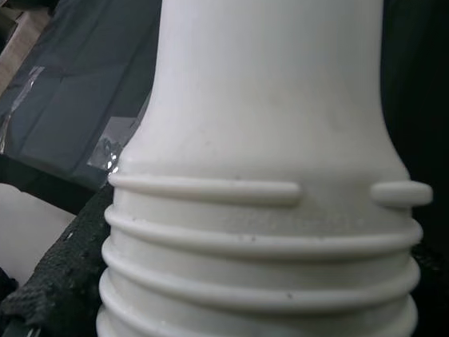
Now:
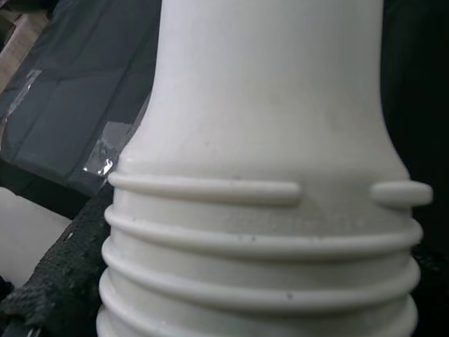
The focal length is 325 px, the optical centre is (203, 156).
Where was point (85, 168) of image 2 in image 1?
[89, 163]
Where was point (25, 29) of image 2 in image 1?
[27, 27]
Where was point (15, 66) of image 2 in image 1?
[17, 64]
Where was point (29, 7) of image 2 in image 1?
[30, 5]
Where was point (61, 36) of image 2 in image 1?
[63, 33]
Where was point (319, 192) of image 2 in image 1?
moved
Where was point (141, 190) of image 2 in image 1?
moved
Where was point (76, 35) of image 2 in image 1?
[78, 31]
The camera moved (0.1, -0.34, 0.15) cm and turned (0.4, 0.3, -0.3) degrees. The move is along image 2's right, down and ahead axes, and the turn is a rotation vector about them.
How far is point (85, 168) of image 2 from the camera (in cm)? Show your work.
In image 1: (89, 163)
Lens distortion: small
Corrected for the turn = (89, 163) rotated by (-0.4, -0.3, 0.3) degrees = (87, 165)
Shift in y = 165 - 168 = -3 px, too small to triangulate
Estimated depth ≈ 30.2 cm
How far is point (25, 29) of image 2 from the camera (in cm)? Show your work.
In image 1: (27, 27)
Lens distortion: small
Corrected for the turn = (27, 27) rotated by (-0.4, -0.3, 0.3) degrees = (26, 28)
Shift in x = 26 - 25 = 1 px, too small to triangulate
Estimated depth ≈ 112.5 cm
